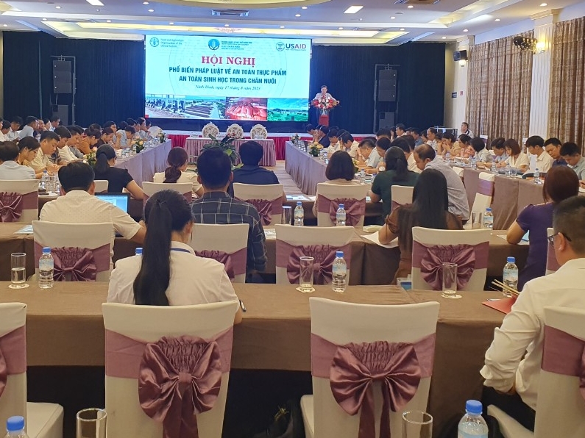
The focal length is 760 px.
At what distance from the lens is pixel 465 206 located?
6199 millimetres

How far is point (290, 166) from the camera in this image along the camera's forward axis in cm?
1490

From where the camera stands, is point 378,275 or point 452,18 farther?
point 452,18

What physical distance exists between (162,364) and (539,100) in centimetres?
1203

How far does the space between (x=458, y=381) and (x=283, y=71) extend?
15.7 m

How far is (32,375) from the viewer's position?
316 centimetres

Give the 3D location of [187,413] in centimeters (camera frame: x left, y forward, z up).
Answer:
(30, 219, -56)

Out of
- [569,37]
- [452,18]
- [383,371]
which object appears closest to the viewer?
[383,371]

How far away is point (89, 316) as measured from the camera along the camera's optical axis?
2.65 metres

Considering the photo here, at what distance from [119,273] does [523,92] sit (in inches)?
488

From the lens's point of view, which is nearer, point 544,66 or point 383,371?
point 383,371

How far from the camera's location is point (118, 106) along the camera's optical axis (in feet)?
63.0

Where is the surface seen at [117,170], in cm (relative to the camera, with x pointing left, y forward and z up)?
(150, 650, 41)

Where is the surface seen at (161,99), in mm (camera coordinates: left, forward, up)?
(3070, 17867, 2803)

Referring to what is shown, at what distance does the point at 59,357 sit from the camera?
2.66m

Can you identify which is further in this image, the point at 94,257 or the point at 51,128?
the point at 51,128

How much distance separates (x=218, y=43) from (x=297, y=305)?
15414 millimetres

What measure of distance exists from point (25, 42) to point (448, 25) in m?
9.96

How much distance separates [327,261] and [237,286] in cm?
89

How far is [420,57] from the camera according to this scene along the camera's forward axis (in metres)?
19.3

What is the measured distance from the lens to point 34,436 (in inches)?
89.8

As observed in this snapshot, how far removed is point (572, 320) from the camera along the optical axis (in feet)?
6.93

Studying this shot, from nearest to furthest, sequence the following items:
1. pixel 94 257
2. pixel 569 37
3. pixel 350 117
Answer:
pixel 94 257
pixel 569 37
pixel 350 117
